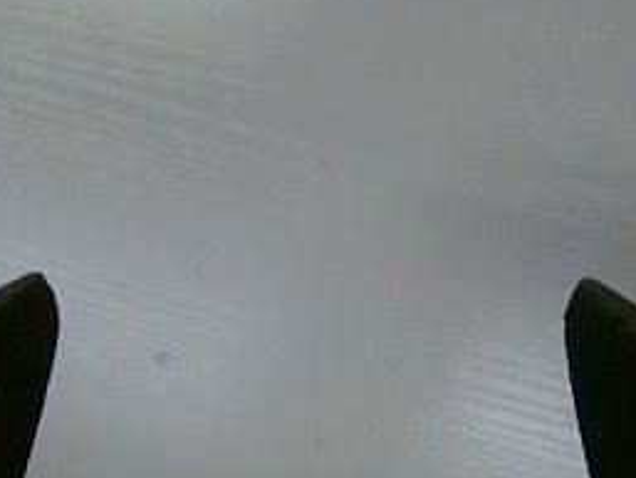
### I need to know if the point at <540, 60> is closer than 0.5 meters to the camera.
yes

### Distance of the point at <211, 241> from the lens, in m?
0.324

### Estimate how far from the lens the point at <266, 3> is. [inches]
11.9

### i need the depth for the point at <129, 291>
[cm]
33.3

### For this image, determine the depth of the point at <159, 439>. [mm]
346

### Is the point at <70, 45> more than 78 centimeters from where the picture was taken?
no

